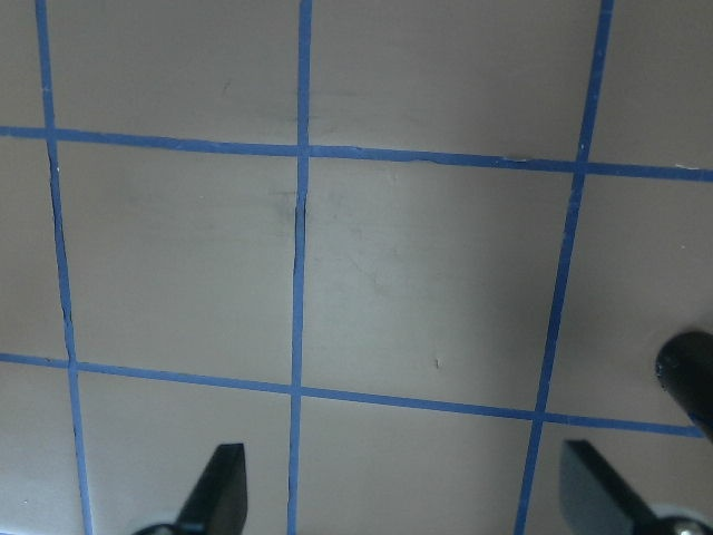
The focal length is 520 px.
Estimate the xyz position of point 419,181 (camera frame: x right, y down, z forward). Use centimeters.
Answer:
(5.1, -7.5, 45.5)

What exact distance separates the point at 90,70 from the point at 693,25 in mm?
507

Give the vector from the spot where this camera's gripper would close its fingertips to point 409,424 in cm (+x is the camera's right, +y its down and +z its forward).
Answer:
(3.6, 9.9, 35.6)

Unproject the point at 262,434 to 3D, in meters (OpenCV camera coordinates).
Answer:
(-0.103, 0.175, 0.538)

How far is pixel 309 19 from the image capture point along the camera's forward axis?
431 mm

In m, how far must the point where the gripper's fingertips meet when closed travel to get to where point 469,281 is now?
0.327

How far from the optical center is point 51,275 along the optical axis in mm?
518

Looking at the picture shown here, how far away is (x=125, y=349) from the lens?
1.740ft

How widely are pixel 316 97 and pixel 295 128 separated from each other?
3.3cm

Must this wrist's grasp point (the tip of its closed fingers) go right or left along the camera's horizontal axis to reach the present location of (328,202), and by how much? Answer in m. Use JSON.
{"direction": "left", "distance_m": 0.042}

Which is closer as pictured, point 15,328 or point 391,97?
point 391,97

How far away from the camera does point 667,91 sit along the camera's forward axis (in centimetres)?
41.5

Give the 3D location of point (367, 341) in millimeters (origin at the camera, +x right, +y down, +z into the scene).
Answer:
(5, 73, 499)

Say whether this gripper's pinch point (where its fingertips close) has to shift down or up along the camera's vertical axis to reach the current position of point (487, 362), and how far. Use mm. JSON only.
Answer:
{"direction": "down", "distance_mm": 33}

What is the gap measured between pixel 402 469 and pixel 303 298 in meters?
0.207

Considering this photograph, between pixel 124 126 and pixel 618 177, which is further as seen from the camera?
pixel 124 126

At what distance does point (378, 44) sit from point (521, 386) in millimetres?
337

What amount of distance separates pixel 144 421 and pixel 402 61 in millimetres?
446

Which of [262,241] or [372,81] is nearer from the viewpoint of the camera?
[372,81]

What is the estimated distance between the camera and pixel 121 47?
45.4 cm

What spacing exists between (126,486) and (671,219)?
2.019ft

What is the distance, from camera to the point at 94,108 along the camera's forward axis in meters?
0.470

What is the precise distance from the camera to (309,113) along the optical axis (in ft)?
1.477

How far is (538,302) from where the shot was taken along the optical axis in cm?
47.1

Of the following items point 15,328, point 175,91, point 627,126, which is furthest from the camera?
point 15,328

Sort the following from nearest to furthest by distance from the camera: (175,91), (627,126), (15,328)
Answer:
(627,126) → (175,91) → (15,328)

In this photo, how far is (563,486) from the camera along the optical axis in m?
0.144
